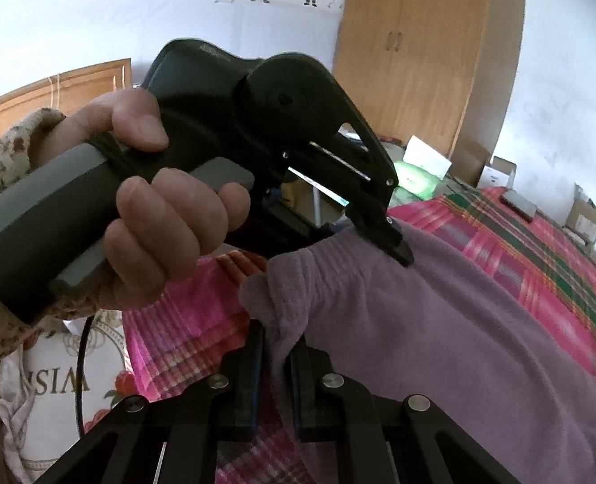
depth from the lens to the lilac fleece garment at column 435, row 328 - 13.0cm
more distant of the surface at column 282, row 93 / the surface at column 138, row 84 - the surface at column 138, row 84
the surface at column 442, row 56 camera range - 79.6cm
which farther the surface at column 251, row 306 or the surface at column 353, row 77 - the surface at column 353, row 77
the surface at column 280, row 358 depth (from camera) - 9.5cm
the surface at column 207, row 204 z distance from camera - 8.4cm
